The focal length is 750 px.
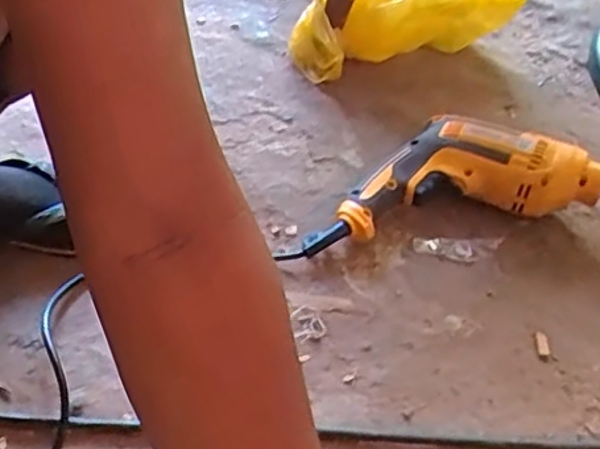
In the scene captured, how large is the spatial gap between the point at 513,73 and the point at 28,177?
24.45 inches

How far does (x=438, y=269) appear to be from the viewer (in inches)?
27.83

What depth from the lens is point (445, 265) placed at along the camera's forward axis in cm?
71.2

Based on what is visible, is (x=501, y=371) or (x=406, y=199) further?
(x=406, y=199)

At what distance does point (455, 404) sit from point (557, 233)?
232mm

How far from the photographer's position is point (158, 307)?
0.34 metres

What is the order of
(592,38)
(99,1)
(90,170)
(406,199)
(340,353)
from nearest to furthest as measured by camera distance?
(99,1), (90,170), (340,353), (406,199), (592,38)

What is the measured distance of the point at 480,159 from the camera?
72.4 cm

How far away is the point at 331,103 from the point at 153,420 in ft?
1.85

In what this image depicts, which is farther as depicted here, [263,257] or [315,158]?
[315,158]

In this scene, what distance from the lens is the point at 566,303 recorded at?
70.6 cm

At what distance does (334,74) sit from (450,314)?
0.33 m

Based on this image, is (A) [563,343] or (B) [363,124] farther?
(B) [363,124]

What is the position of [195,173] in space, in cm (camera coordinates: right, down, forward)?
(-4.7, -2.3, 33.7)

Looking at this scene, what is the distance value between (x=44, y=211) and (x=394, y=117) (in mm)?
391

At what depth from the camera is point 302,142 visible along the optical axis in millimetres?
807

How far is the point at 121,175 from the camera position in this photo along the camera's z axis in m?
0.33

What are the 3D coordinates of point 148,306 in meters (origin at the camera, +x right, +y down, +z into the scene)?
(-0.071, 0.038, 0.348)

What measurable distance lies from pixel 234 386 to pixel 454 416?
31.3cm

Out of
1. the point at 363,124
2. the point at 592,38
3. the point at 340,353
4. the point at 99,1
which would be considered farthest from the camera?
the point at 592,38

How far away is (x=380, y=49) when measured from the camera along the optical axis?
895 millimetres

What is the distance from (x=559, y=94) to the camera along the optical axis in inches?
36.89

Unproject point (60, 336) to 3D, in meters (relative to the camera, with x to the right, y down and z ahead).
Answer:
(-0.195, 0.091, 0.597)
